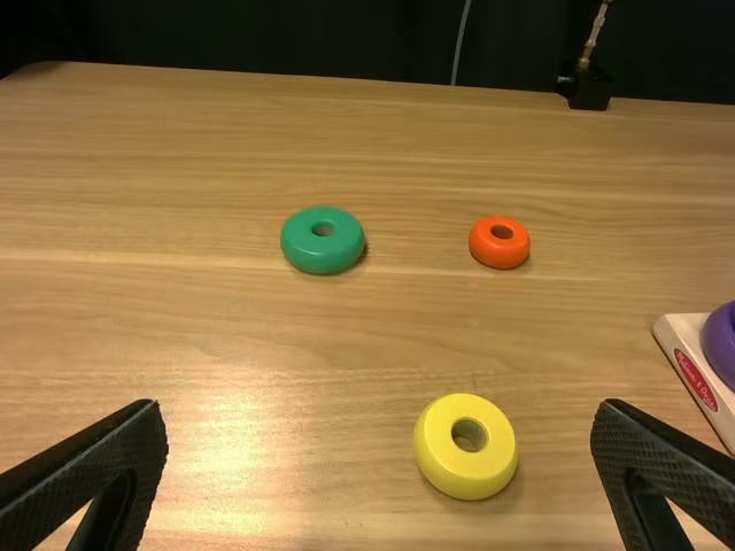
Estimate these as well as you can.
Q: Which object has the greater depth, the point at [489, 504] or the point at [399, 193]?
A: The point at [399, 193] lies farther out.
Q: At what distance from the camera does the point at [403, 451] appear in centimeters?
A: I'd estimate 21.8 centimetres.
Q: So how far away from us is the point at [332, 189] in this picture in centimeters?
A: It's 38.2 centimetres away.
